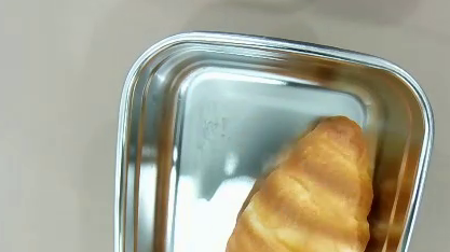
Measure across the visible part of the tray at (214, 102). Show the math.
Real size: about 13.0 cm
Opposite edges: (115, 205), (407, 245)
Size in pixels = sqrt((407 - 115)^2 + (245 - 205)^2) = 295 px
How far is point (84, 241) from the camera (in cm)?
22.8
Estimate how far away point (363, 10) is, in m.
0.19
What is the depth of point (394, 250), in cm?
16.7
